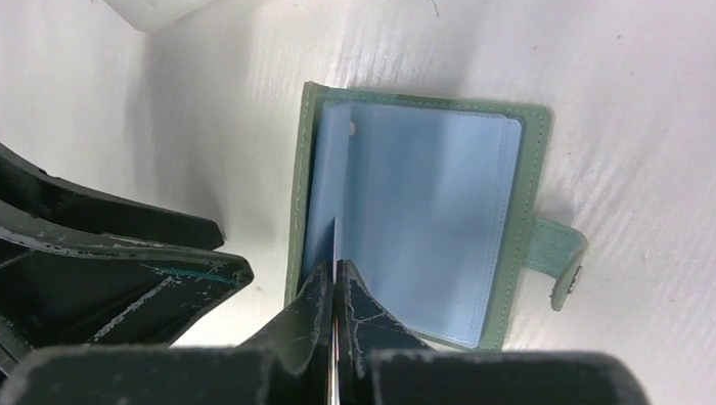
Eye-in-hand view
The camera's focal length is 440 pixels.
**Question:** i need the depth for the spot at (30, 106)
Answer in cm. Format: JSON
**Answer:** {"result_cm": 25.4}

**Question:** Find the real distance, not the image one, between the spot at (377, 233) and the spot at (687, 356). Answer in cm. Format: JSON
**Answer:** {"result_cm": 12.6}

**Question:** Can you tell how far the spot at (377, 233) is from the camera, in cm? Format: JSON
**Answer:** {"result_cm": 19.3}

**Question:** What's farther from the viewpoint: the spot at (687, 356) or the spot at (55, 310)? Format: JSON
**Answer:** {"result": "spot at (687, 356)"}

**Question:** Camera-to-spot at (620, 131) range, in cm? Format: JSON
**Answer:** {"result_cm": 16.0}

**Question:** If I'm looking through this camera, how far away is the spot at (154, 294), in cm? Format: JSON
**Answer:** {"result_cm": 16.5}

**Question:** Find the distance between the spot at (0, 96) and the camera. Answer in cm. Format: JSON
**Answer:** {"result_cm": 26.0}

